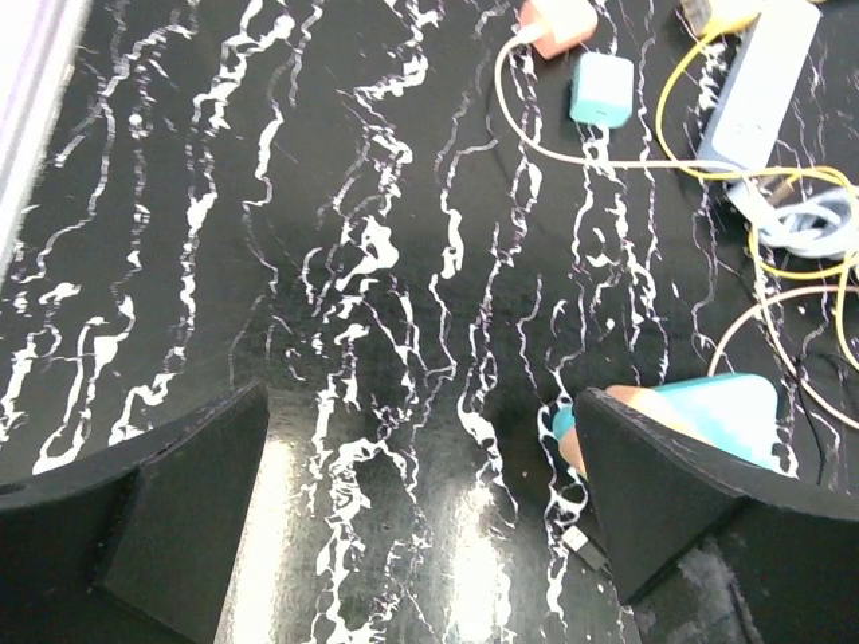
required lateral move for the pink plug at pixel (568,20) = right
the pink plug at pixel (568,20) offset from the jaw tips along pointing direction = 35.4 centimetres
